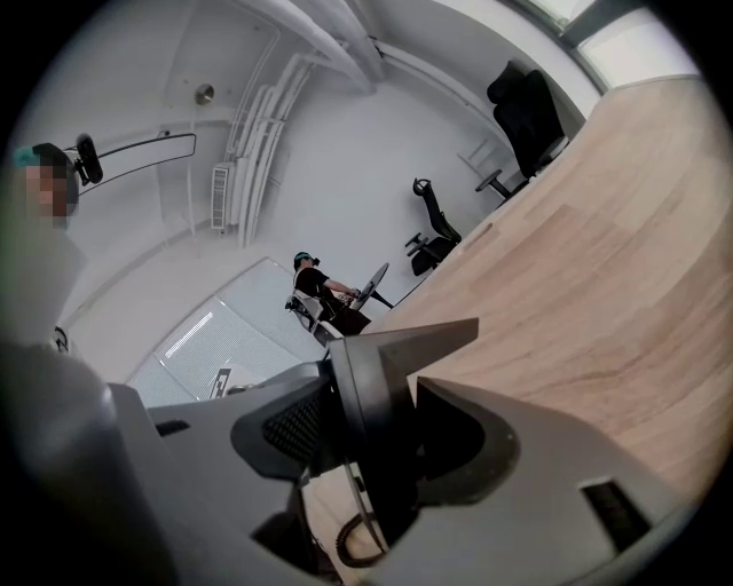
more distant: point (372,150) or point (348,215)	Point (348,215).
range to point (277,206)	224 cm.
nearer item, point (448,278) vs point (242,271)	Point (448,278).
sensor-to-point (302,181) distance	195 cm.
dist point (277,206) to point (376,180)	152 cm.
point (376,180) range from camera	174 cm.
